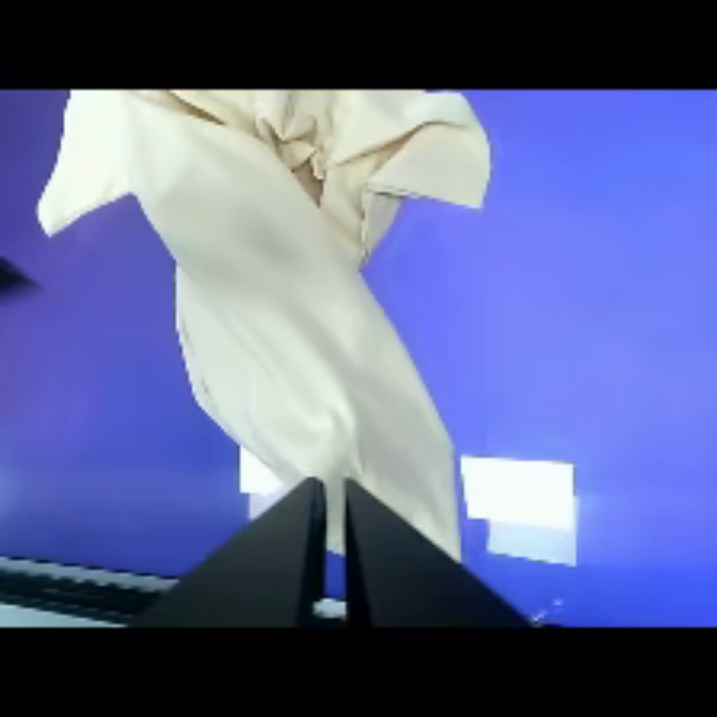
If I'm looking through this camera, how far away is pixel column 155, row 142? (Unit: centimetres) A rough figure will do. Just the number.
54
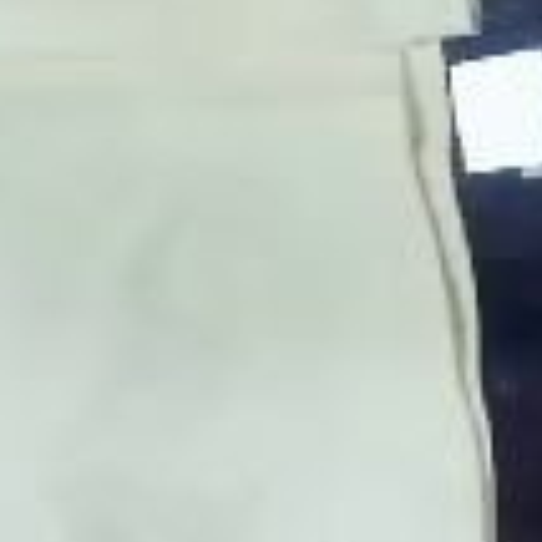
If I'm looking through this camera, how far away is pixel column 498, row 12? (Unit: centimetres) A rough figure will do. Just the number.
29
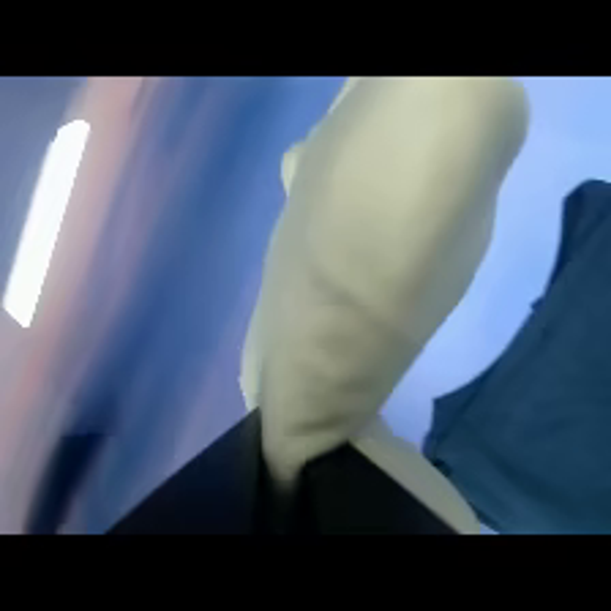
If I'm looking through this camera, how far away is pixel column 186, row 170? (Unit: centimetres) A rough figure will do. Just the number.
50
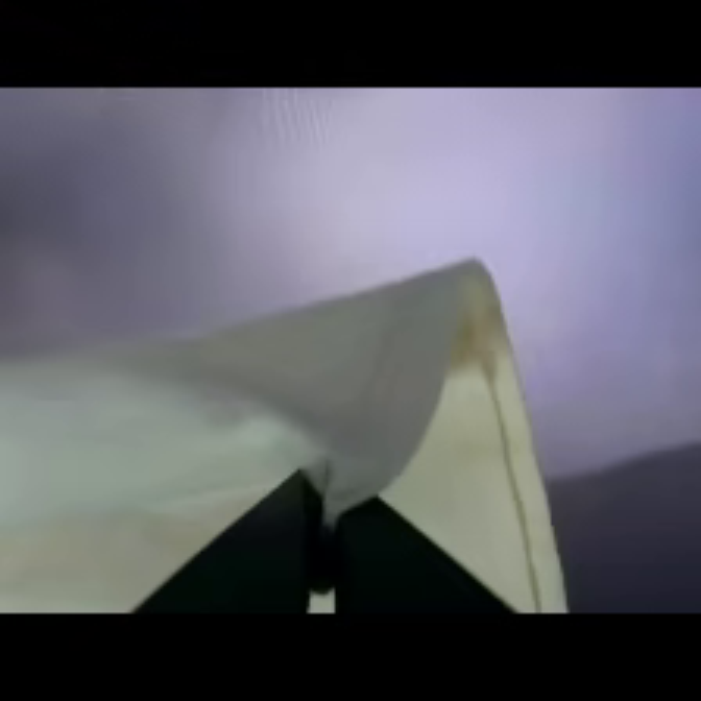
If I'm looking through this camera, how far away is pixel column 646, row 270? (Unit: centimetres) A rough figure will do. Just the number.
23
